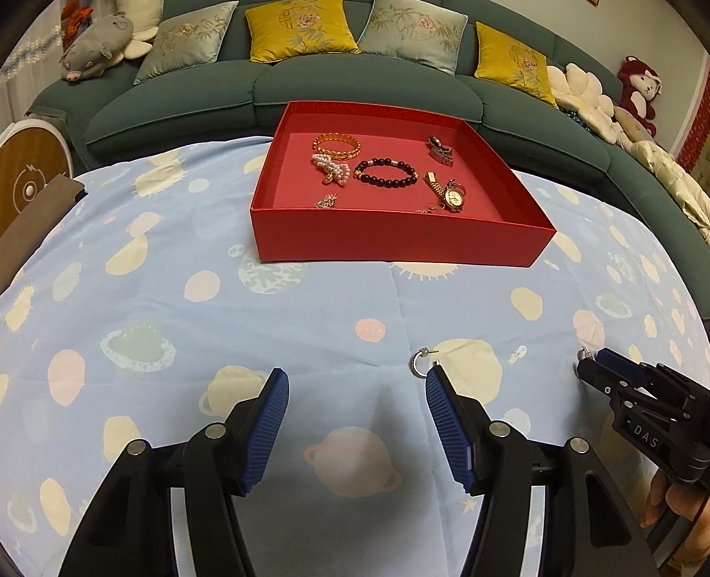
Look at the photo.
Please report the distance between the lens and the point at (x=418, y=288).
It's 20.5 cm away.

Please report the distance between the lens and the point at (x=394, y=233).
It's 19.3 cm away.

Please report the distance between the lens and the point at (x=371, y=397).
It's 15.5 cm away.

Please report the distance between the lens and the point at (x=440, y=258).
It's 21.6 cm away.

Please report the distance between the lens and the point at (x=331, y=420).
It's 14.5 cm away.

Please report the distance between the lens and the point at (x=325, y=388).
It's 15.6 cm away.

